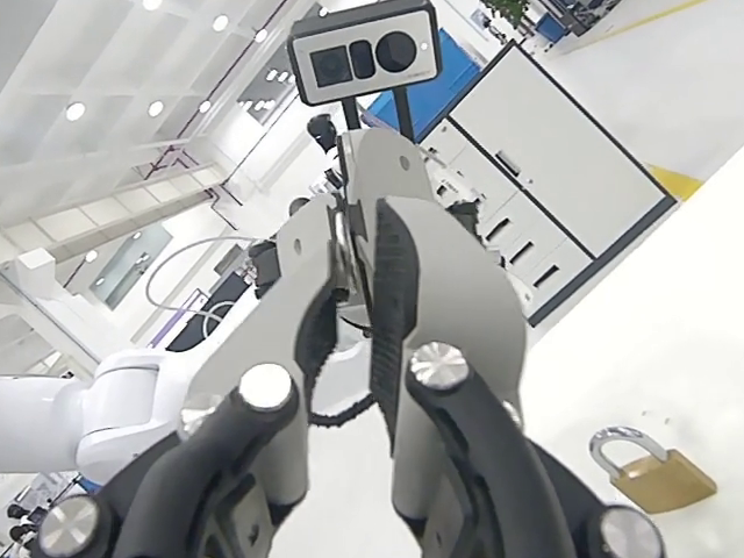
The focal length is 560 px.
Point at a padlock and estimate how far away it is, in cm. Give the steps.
Position in the image: (660, 483)
Edges: (600, 430), (689, 504)
Span in the image = √((689 - 600)² + (504 - 430)²) = 116 px
Actual span ≈ 6.1 cm
Depth = focal length · actual span / span in the image = 560 · 6.1 / 116 = 29.4 cm
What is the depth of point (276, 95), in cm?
614.7
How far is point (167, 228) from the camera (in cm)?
618.8
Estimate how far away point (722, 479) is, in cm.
29.8
